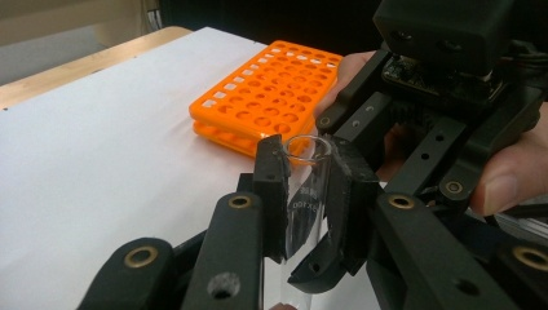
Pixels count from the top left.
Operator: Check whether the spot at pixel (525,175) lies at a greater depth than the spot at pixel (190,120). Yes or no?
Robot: no
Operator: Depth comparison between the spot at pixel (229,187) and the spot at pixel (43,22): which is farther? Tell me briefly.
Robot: The spot at pixel (43,22), by depth.
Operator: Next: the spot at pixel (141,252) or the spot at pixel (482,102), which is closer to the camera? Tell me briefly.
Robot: Closer: the spot at pixel (141,252)
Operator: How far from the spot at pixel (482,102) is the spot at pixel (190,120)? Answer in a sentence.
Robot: The distance is about 12.6 inches.
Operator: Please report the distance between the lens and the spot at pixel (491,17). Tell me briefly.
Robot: Roughly 3.7 inches from the viewpoint.
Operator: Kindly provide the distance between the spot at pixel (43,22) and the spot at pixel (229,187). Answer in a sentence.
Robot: It comes to 61.8 inches.
